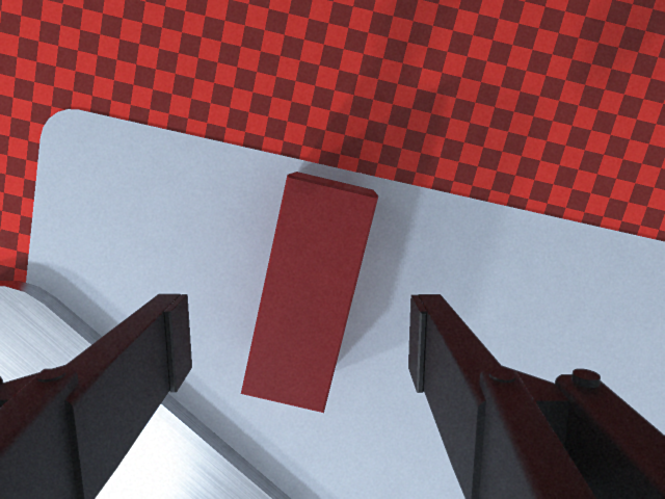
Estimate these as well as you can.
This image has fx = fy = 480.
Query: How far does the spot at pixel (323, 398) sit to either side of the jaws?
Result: I'd say 0.006 metres right.
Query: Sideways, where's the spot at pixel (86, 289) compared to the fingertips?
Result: From here, 0.110 metres left.
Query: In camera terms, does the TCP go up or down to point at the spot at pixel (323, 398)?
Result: Move the hand down.
